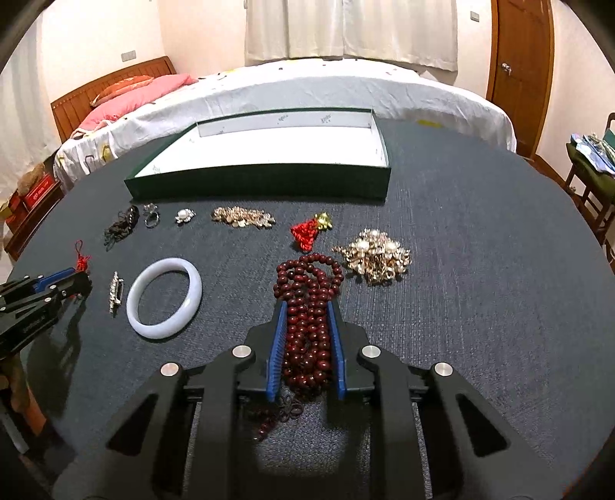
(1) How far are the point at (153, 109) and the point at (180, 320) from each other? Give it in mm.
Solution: 827 millimetres.
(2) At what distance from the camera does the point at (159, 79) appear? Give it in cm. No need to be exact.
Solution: 106 centimetres.
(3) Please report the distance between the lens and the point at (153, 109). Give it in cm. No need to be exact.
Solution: 58 centimetres.
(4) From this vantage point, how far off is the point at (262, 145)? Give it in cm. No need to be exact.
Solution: 32 centimetres.
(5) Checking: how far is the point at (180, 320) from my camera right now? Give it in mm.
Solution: 133 millimetres.
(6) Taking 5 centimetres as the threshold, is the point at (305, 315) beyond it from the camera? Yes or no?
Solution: Yes.
